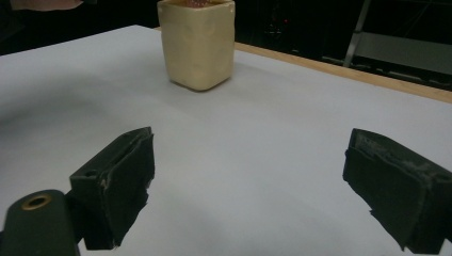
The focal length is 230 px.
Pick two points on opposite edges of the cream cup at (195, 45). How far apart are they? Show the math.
Real span ≈ 9.9 cm
Edge pixels: (162, 45), (233, 45)
Span in the image = 233 − 162 = 71 px
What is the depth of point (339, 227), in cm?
17.2
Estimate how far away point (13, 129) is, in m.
0.264
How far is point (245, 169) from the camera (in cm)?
21.8
